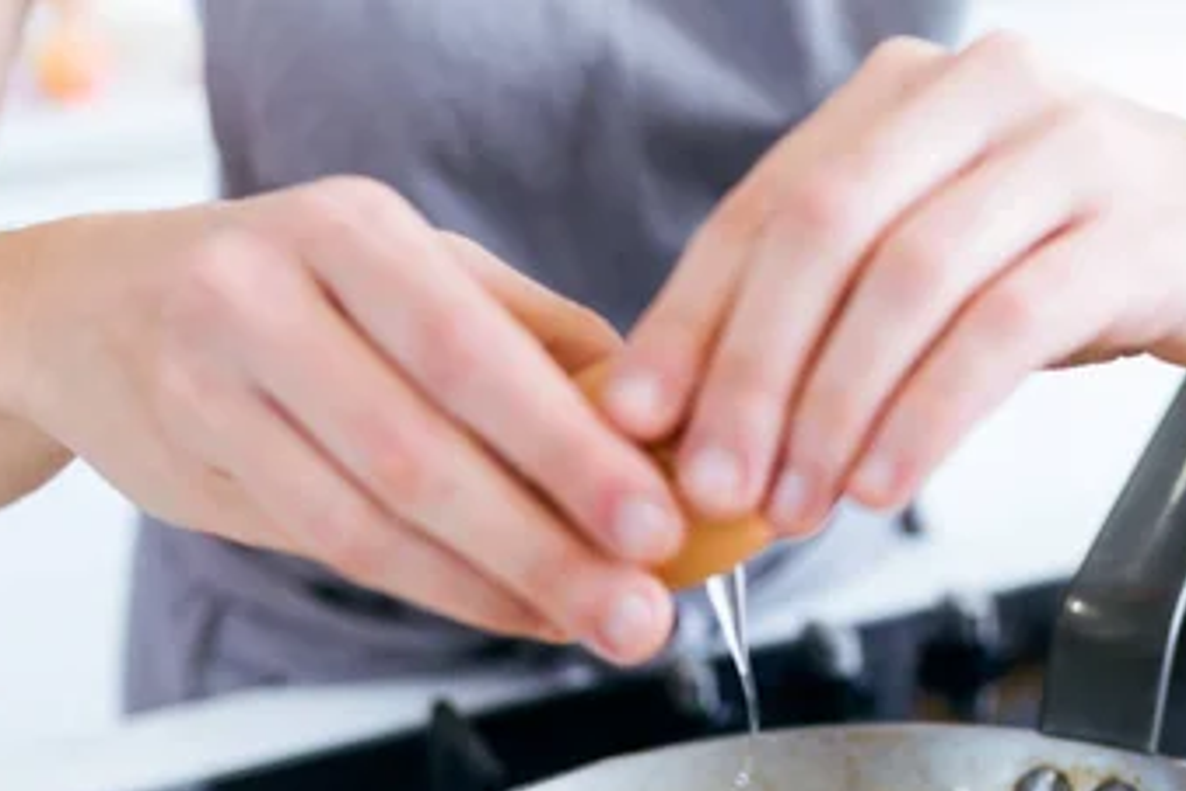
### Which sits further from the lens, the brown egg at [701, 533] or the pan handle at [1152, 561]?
The pan handle

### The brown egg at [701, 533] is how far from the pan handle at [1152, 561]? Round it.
19 cm

